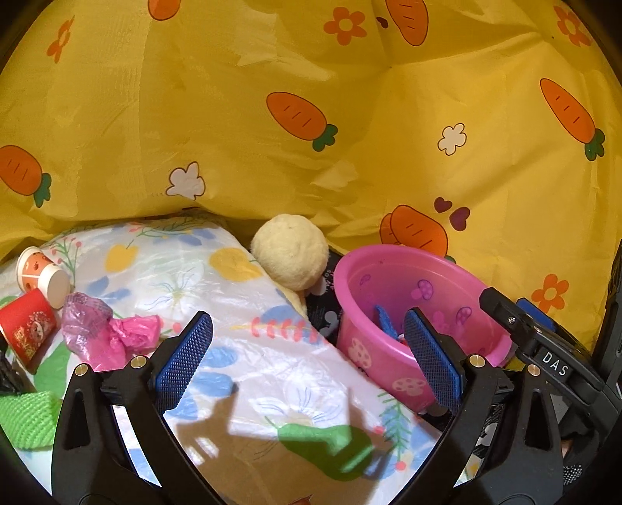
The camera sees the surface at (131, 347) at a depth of 0.16 metres.
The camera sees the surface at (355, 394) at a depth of 0.20 metres.
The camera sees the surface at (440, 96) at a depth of 0.34 metres.
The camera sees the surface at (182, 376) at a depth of 0.07 metres.
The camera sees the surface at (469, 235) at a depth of 0.39 metres.
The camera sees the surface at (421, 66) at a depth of 0.34 metres.
